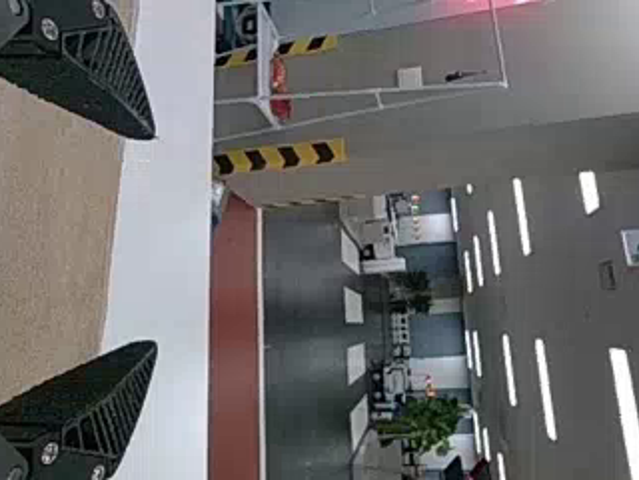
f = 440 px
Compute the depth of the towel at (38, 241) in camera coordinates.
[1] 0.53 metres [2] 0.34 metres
2
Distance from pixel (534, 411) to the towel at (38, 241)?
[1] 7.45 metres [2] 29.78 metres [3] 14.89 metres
1
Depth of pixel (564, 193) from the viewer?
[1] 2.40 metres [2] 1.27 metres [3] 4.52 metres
3
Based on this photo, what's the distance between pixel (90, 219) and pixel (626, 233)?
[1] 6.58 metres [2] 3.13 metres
2
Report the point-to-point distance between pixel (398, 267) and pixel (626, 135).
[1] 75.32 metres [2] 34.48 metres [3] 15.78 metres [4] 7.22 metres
4
